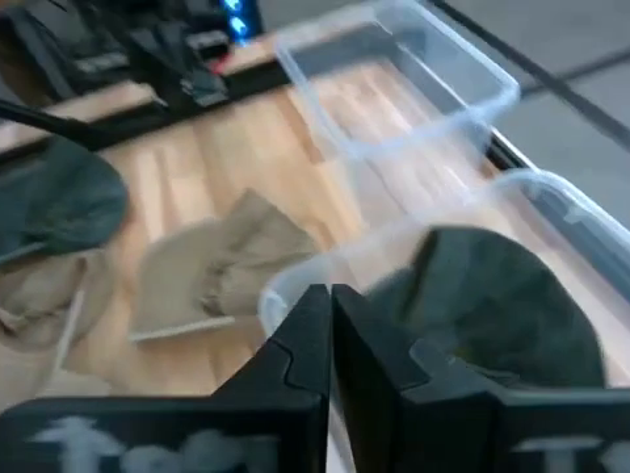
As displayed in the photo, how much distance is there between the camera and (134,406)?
0.034 meters

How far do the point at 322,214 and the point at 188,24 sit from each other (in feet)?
0.884

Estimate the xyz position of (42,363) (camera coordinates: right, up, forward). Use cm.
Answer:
(-30.4, -14.1, 46.1)

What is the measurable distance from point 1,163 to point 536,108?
6.302 feet

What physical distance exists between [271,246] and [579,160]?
1562 millimetres

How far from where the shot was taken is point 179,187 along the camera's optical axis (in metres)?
0.608

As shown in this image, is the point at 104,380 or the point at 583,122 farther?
the point at 583,122

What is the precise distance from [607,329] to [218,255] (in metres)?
0.404

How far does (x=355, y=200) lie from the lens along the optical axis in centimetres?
54.8

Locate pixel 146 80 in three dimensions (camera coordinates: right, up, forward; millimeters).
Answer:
(-193, 177, 477)

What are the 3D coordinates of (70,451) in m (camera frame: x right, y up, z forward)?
(-0.020, -0.018, 0.034)

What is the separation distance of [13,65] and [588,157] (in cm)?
213.0

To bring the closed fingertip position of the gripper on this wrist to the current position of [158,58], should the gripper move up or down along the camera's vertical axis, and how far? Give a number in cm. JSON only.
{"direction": "up", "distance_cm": 21.1}

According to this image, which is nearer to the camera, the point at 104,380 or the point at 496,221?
the point at 104,380

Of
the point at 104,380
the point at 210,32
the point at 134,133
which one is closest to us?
the point at 104,380

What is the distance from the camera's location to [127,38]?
1.457 feet

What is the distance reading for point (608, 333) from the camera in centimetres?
40.7

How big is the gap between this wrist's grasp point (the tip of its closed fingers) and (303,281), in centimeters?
21.5

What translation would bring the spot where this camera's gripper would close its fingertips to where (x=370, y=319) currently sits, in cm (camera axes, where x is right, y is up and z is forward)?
(0.5, 0.2, -2.5)

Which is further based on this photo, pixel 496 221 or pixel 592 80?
pixel 592 80

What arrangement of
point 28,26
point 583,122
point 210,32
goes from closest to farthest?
point 210,32 < point 28,26 < point 583,122

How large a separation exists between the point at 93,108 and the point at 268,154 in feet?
1.243

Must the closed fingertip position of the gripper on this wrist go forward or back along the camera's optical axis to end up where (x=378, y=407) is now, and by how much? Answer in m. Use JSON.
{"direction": "back", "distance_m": 0.041}

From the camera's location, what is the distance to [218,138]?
0.663m

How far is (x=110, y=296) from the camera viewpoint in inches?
19.97

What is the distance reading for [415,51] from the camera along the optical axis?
0.559 meters

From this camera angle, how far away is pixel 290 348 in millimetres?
72
